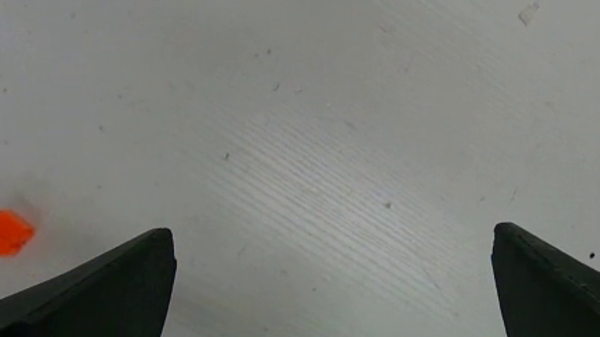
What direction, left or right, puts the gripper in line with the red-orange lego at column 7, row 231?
Left.
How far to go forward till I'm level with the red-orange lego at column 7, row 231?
0.05 m.
